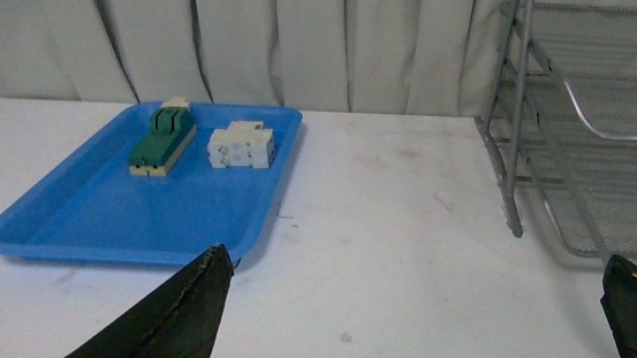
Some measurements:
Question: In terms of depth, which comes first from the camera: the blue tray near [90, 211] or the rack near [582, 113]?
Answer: The rack is closer to the camera.

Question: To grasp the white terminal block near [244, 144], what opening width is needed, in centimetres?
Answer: Just about 8.2 centimetres.

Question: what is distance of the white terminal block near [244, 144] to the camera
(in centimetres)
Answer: The white terminal block near [244, 144] sits about 58.9 centimetres away.

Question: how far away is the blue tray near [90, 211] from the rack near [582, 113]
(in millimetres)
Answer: About 521 millimetres.

